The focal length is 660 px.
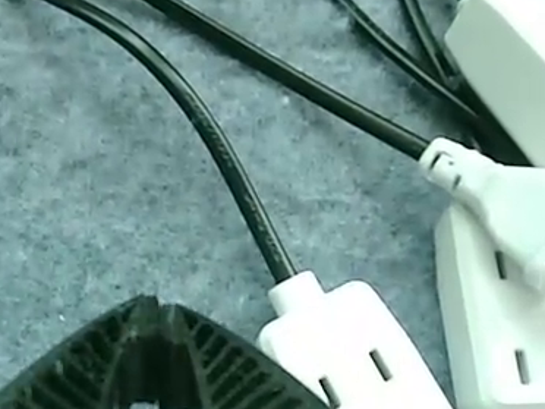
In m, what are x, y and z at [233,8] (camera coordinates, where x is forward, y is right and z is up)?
(0.191, -0.011, 0.057)

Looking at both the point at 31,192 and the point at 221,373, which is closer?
the point at 221,373

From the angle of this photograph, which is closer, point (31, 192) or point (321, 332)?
point (321, 332)

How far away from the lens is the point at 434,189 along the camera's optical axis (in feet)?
0.577

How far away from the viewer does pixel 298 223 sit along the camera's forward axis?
0.559ft

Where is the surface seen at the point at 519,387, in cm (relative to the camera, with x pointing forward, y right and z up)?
(14.1, 5.0, -3.8)

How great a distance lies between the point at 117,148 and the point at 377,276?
75mm

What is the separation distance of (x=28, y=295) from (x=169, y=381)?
62mm

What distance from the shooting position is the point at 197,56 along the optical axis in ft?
0.607

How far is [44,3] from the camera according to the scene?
0.188m

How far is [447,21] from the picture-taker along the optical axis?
19.4 centimetres

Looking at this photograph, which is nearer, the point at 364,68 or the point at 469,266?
the point at 469,266

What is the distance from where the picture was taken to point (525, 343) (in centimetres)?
14.4

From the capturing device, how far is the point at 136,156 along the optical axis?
0.173 m

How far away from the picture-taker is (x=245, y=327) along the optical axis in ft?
0.524

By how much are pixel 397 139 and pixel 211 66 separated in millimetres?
56

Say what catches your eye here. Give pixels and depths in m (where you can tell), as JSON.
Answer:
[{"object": "loose plug", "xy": [529, 213], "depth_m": 0.141}, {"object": "flat socket block", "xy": [529, 351], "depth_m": 0.144}, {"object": "curved black cord", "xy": [201, 125]}, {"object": "long socket block", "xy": [375, 398], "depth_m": 0.138}]

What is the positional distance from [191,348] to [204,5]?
0.115m
